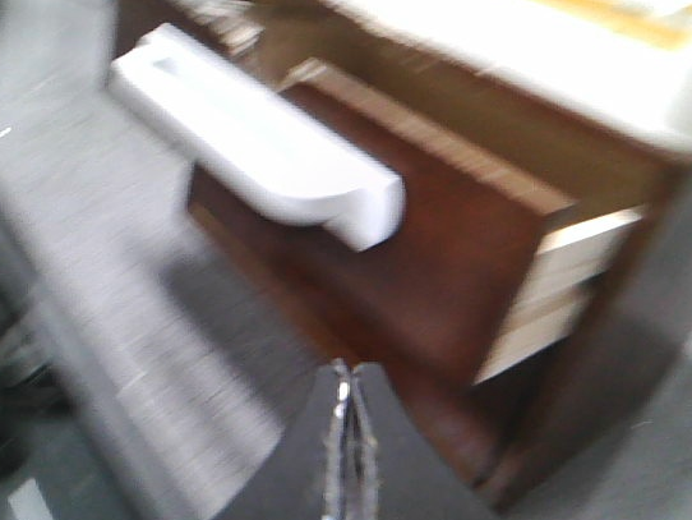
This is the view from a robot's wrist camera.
Query: Has the surface at (28, 309) got more than 21 centimeters of space between it and the camera?
Result: Yes
Query: What's the distance to the surface at (581, 76) from the camera position?
Result: 28.0 centimeters
Query: please estimate depth for the surface at (156, 519)
Result: 32.5 centimeters
Query: farther from camera: the surface at (271, 272) or the surface at (392, 428)?
Result: The surface at (271, 272)
Query: Camera distance of the surface at (26, 125)?
Result: 61.6 centimeters
